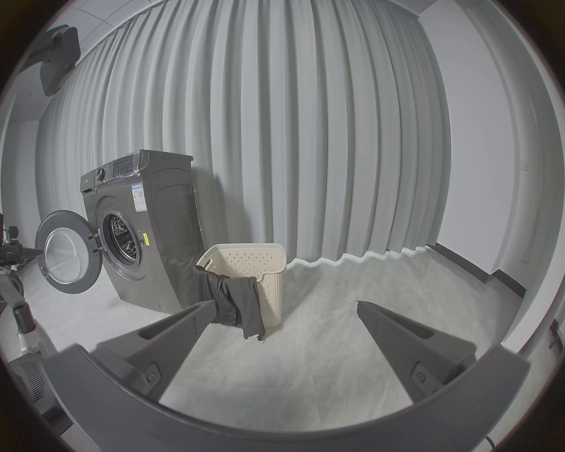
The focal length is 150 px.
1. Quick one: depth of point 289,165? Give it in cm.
96.6 cm
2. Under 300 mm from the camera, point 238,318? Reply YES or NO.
NO
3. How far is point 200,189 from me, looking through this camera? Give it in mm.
980 mm
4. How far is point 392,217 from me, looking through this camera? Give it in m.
1.103 m
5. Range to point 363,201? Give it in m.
1.080 m
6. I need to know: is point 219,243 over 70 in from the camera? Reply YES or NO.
NO
